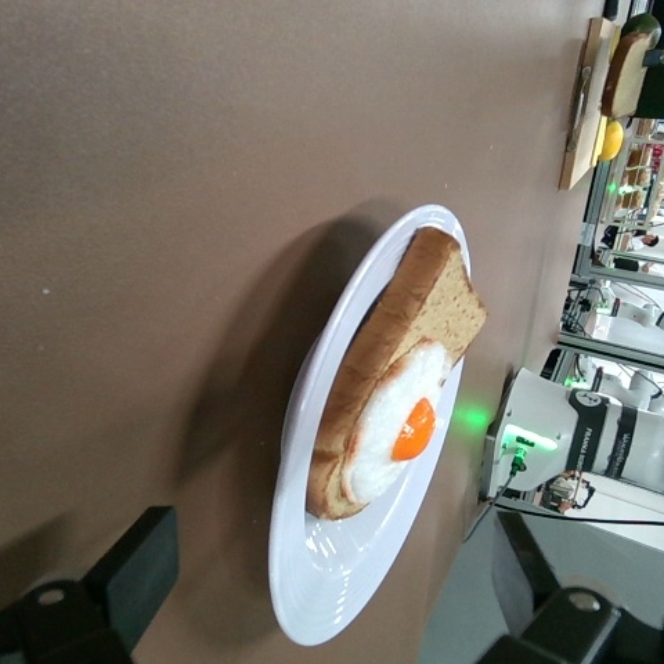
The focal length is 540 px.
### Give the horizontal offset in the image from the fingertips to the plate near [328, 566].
Measured left/right from the fingertips, the plate sits 0.01 m left.

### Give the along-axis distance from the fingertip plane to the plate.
Measured along the approach axis, the fingertips are short of the plate by 0.09 m.

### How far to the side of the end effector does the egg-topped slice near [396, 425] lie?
Taken left-right from the claw, the egg-topped slice near [396, 425] is located 0.02 m right.

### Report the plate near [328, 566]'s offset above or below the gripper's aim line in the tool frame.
The TCP, moving up or down in the end effector's frame to center on the plate near [328, 566], needs to go 0.06 m down.

